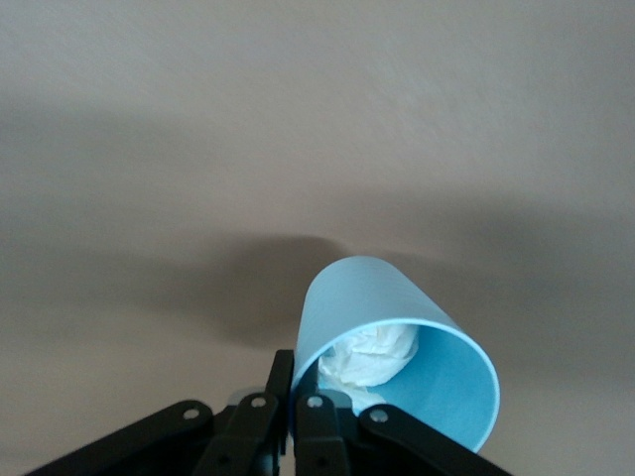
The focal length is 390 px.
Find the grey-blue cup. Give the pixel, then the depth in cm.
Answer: (365,293), 15.6cm
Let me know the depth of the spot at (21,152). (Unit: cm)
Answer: 20.9
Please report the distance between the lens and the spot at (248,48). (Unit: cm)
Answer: 20.4
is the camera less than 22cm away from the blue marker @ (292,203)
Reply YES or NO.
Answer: Not in view.
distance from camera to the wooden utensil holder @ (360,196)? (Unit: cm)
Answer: Not found.
